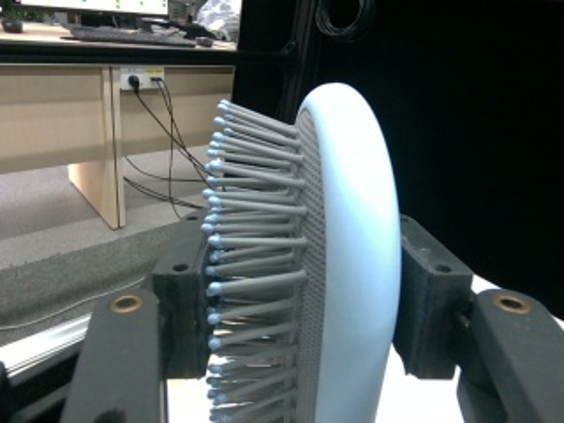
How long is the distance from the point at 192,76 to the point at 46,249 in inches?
35.10

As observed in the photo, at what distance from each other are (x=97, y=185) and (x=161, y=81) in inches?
22.38

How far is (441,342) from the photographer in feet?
0.272

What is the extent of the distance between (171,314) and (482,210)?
1110 millimetres

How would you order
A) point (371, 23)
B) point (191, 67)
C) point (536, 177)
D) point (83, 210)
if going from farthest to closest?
point (83, 210), point (191, 67), point (371, 23), point (536, 177)

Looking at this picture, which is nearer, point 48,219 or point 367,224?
point 367,224

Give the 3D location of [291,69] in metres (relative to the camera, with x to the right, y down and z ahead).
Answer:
(0.030, -0.464, 1.253)

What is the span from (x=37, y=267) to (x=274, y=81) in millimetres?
1073

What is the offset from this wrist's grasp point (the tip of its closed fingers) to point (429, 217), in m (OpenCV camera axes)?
(0.426, 0.010, 1.030)

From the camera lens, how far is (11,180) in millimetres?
1841

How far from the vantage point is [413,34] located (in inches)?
41.17

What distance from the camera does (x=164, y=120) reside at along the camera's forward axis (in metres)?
1.519

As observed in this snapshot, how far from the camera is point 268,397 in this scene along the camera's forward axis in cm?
8.7

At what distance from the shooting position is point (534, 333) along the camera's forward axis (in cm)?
6.6

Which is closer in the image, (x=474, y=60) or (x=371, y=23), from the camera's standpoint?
(x=474, y=60)

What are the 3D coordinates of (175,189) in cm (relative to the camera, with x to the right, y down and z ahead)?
(-56.3, -11.6, 198.8)

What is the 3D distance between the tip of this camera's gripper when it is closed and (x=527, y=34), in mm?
1031

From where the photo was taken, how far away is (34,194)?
1.770 m

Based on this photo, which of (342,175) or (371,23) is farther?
(371,23)

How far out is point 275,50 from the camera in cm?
122.4

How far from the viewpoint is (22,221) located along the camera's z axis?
61.79 inches

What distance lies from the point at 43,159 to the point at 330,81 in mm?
1034

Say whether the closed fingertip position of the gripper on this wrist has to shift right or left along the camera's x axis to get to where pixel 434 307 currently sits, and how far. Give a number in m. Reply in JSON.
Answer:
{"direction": "right", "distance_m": 0.028}

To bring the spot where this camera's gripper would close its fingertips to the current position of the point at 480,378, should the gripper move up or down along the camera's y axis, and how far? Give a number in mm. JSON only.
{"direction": "down", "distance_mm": 24}

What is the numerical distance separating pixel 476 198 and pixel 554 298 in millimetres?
304

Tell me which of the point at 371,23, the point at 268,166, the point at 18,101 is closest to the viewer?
the point at 268,166

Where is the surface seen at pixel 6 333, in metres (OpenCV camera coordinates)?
(-0.821, 0.365, 1.086)
